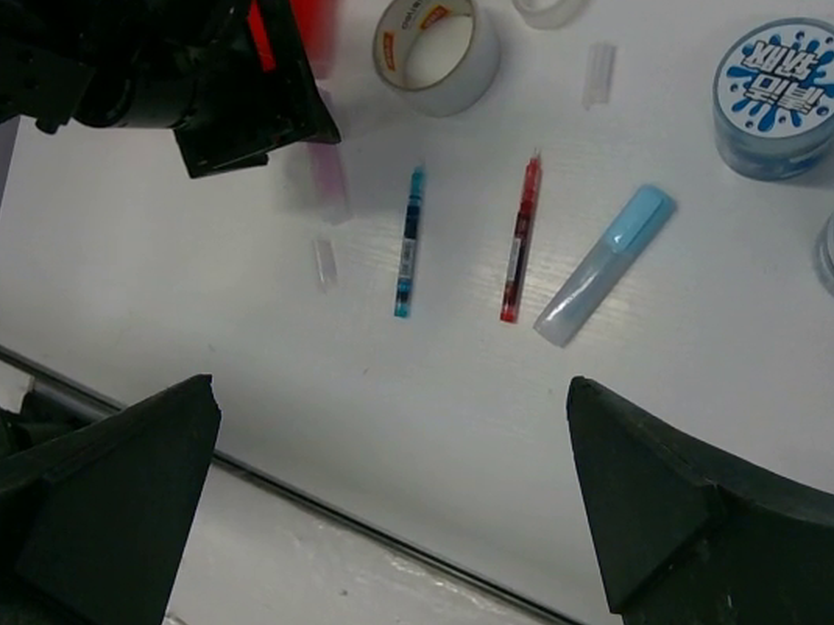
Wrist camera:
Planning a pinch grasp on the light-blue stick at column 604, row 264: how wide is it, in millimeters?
Somewhere near 25 mm.
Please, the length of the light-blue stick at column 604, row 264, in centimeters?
Around 12 cm long.
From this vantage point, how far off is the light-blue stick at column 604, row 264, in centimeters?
It's about 40 cm away.
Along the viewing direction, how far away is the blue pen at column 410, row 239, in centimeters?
It's about 47 cm away.
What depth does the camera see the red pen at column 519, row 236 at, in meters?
Roughly 0.42 m from the viewpoint.
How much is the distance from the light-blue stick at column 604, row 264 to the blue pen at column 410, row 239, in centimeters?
Around 15 cm.
